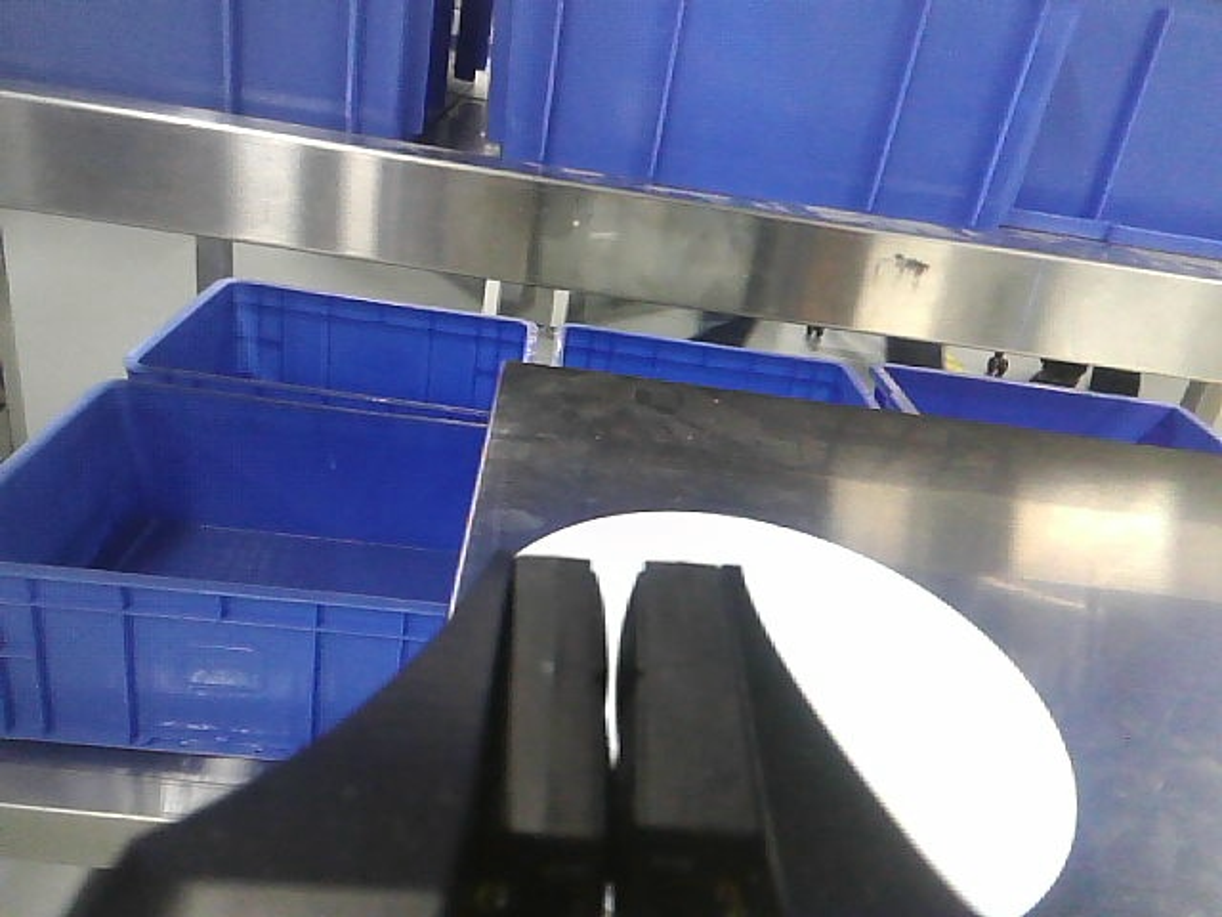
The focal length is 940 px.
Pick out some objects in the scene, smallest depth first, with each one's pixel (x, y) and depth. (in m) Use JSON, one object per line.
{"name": "white oval plate", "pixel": [957, 746], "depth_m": 0.304}
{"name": "blue plastic crate", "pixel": [379, 67], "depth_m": 0.518}
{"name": "blue plastic crate", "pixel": [919, 109], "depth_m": 0.562}
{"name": "blue plastic crate", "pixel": [1129, 148], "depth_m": 0.671}
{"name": "blue plastic crate", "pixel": [182, 570], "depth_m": 0.990}
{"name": "blue plastic crate", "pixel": [237, 337], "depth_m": 1.173}

